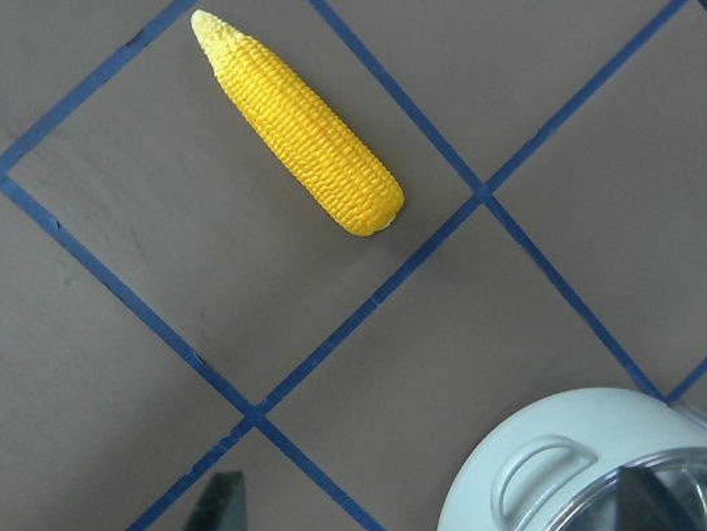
(1) Quick one: depth of the surface at <665, 417>?
Solution: around 38.8 centimeters
(2) How far from the camera would you say the surface at <509, 329> is?
Solution: around 47.3 centimeters
(3) Could you estimate how far the surface at <146, 197> is from the camera?
Solution: around 42.2 centimeters
(4) Compute the depth of the surface at <34, 65> in camera coordinates.
Solution: around 40.3 centimeters
(5) What's the distance to the surface at <551, 8> from the camera position?
Solution: around 45.3 centimeters
